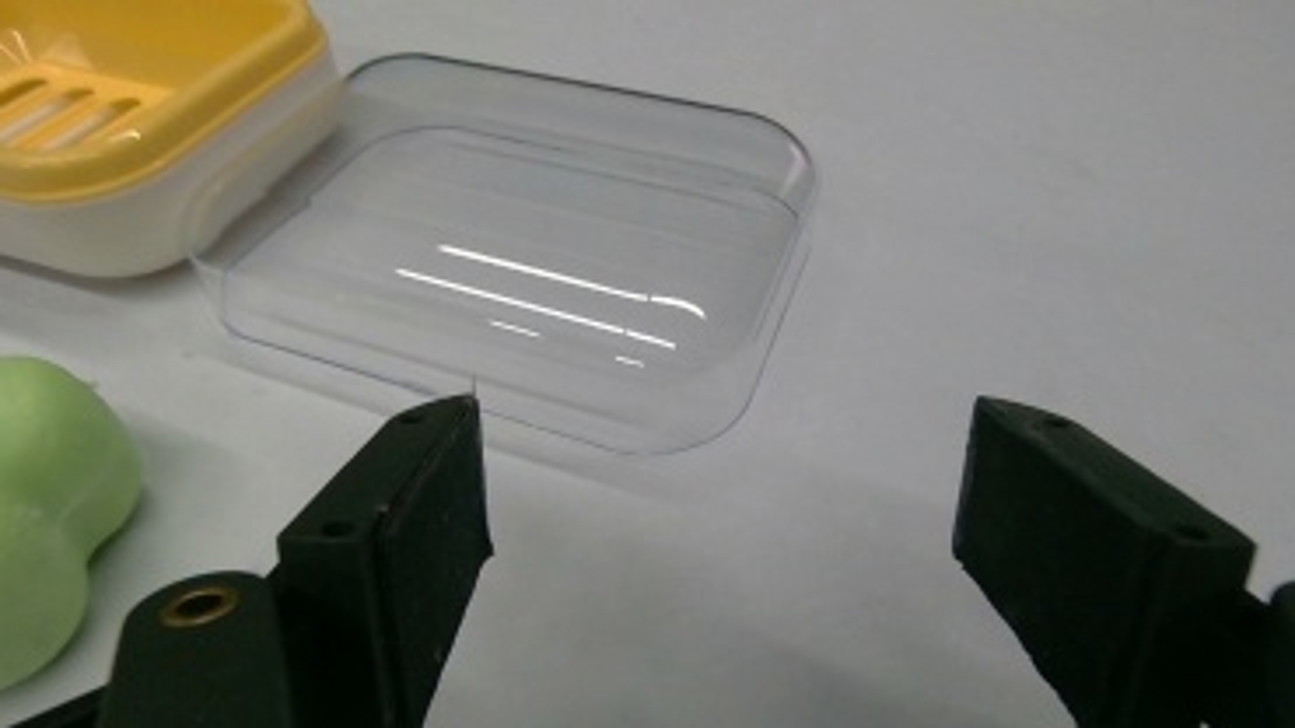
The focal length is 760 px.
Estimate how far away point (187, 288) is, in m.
0.181
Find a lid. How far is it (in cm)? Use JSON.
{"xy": [530, 264], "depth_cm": 18.6}
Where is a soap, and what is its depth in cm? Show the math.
Position in the image: (5, 516)
Endpoints: (29, 358), (29, 677)
Span in pixels = 677 - 358 = 319 px
True span ≈ 5.0 cm
Distance = focal length · true span / span in pixels = 760 · 5.0 / 319 = 11.9 cm
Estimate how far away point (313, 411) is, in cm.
15.8
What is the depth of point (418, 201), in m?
0.203
